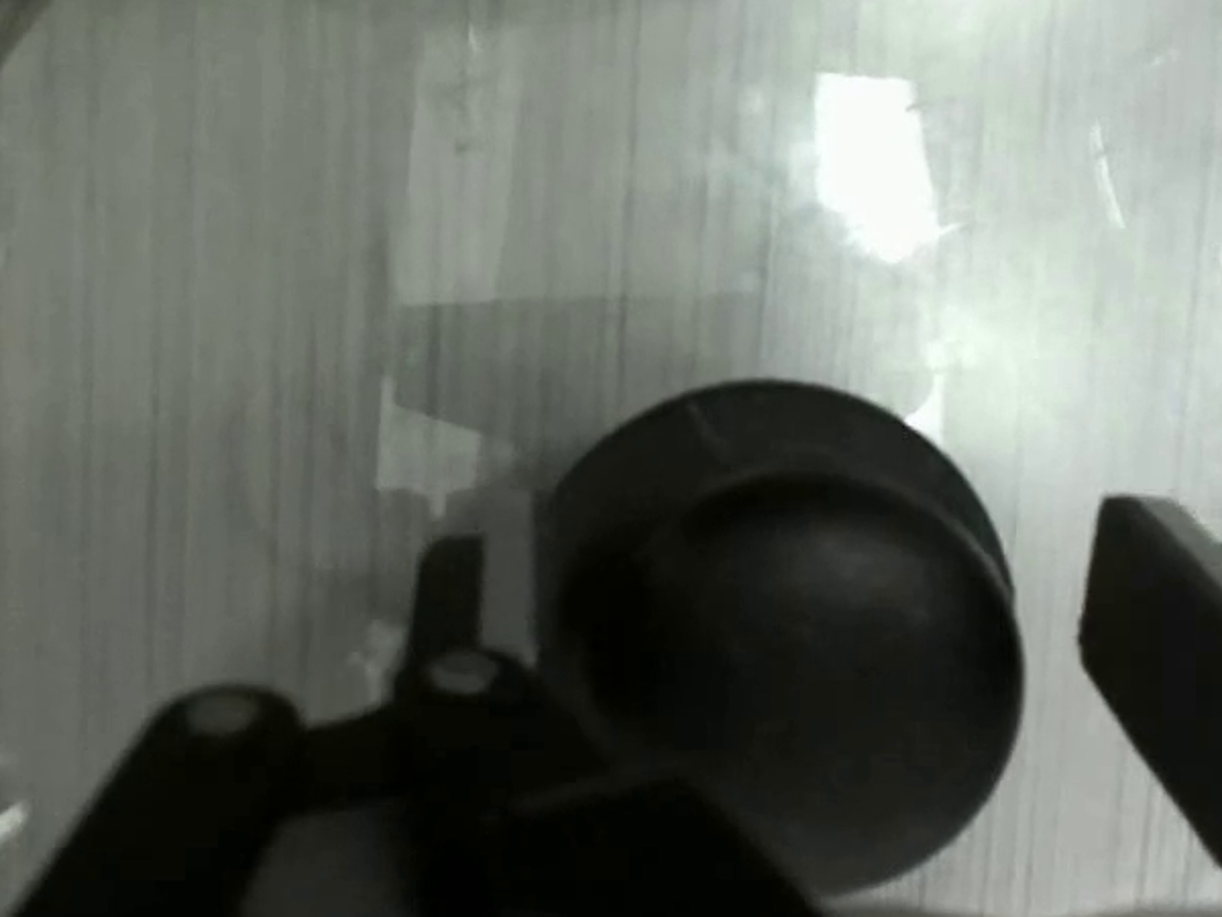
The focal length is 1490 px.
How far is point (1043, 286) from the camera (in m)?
0.210
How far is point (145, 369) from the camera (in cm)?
20.6
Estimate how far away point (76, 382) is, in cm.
20.6
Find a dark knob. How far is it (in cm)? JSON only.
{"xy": [807, 673], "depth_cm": 15.6}
